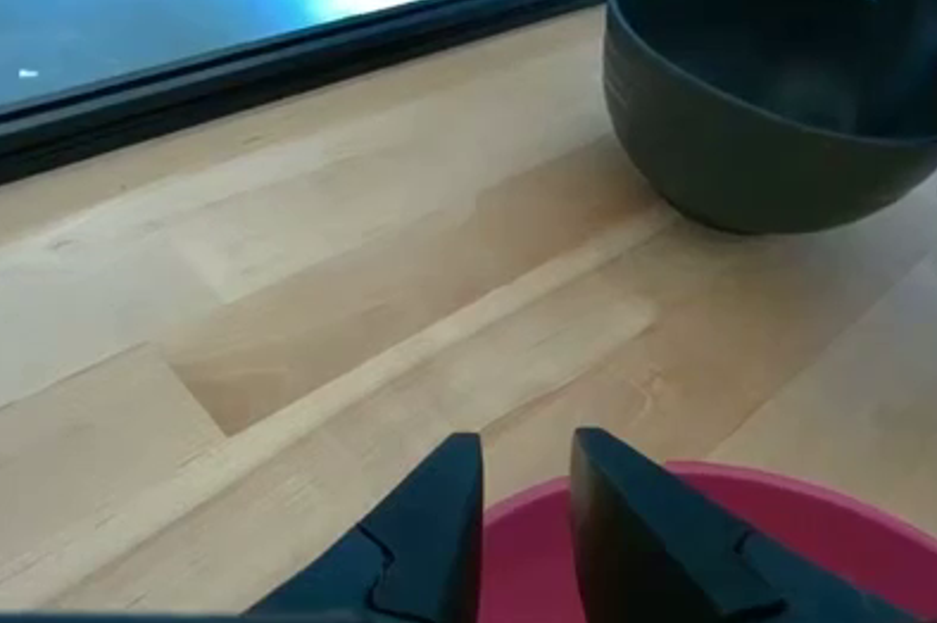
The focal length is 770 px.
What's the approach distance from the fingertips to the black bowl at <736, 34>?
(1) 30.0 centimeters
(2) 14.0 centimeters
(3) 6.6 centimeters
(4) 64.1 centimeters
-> (1) 30.0 centimeters
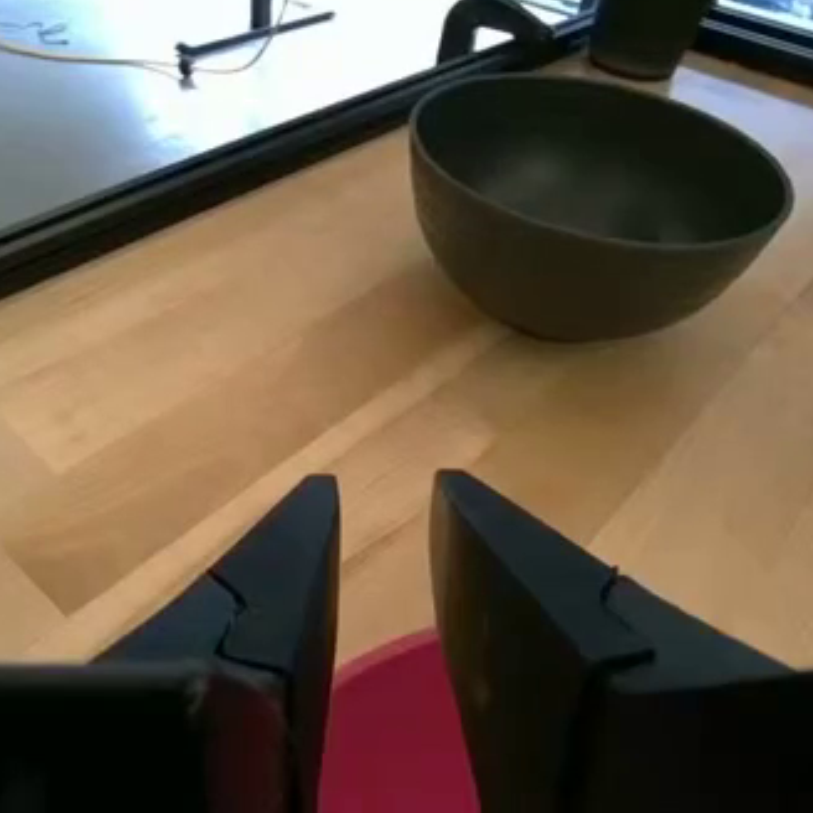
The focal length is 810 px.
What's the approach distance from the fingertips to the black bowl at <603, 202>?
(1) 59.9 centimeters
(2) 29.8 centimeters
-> (2) 29.8 centimeters
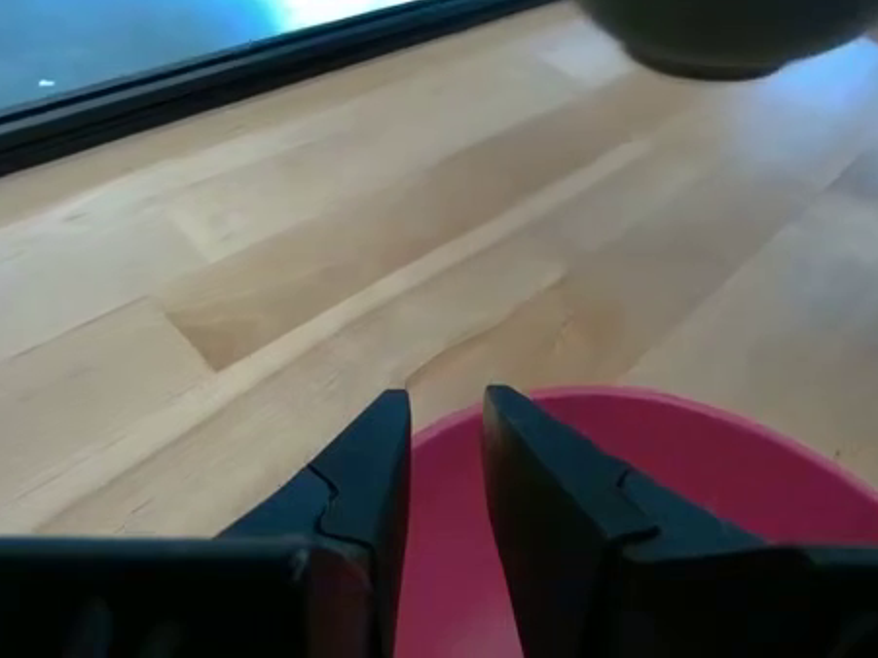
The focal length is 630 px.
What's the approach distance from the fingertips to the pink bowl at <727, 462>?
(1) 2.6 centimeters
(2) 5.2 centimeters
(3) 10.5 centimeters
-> (1) 2.6 centimeters
